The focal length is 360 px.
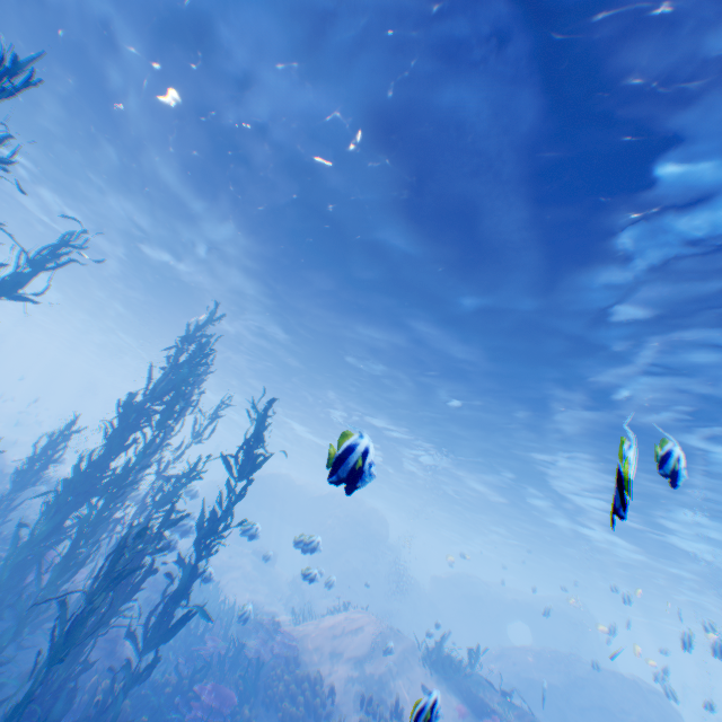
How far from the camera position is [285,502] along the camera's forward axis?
35000 mm

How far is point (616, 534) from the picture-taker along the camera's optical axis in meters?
22.3

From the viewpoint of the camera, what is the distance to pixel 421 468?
28.4 meters

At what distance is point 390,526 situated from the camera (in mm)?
71438

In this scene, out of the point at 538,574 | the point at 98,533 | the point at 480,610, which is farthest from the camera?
the point at 538,574

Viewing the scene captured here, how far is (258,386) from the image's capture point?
28.2 meters

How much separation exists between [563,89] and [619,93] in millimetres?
833

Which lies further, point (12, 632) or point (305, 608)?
point (305, 608)

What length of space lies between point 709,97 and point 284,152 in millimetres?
8281

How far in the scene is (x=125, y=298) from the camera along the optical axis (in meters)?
24.1

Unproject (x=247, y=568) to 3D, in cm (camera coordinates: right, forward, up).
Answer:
(-768, 2447, -1403)

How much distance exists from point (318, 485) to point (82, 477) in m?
35.7

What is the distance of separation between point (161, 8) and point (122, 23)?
56.1 inches

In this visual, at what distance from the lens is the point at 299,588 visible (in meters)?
25.1

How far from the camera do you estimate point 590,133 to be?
6332mm

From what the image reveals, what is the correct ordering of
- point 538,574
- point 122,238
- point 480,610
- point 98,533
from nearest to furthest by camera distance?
point 98,533 → point 122,238 → point 480,610 → point 538,574

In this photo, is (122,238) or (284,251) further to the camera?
(122,238)

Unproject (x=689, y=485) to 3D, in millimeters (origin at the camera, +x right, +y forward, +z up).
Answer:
(13052, 14328, -4948)

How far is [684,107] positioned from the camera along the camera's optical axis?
558 cm

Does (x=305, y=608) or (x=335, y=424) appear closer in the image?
(x=305, y=608)

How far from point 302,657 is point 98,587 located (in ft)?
30.1

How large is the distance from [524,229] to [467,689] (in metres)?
14.9

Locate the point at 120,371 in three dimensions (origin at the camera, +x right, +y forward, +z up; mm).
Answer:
(-34548, 51781, -1537)
